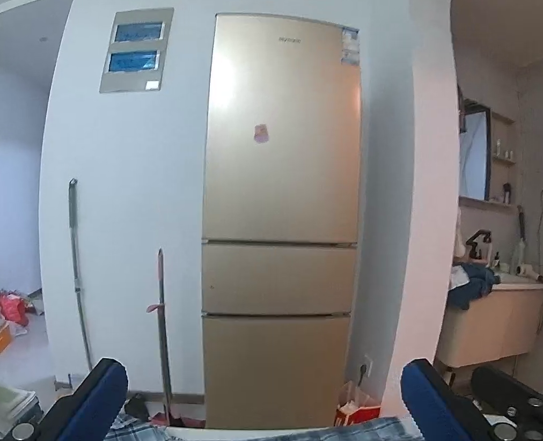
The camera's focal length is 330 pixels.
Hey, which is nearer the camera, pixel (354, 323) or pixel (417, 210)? pixel (417, 210)
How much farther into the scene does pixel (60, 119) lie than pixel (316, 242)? 0.32 metres
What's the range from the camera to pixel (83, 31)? 1.39 metres
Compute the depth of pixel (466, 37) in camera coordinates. 1.63 metres
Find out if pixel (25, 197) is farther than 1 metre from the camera yep
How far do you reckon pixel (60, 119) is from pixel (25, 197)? 2.00 metres
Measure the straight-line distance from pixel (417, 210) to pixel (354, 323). 0.76 metres
